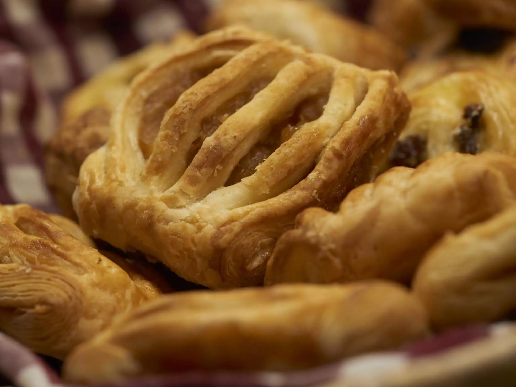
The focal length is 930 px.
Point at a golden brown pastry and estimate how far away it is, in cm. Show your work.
Pixel: (250, 330)
Edge pixels: (71, 353), (422, 309)
Apparent size = sqrt((422 - 71)^2 + (353 - 309)^2) = 354 px
True size: about 8.0 cm
Depth = focal length * true size / apparent size = 930 * 8.0 / 354 = 21.0 cm
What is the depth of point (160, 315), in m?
0.215
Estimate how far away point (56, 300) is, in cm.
25.0
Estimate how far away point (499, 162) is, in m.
0.233
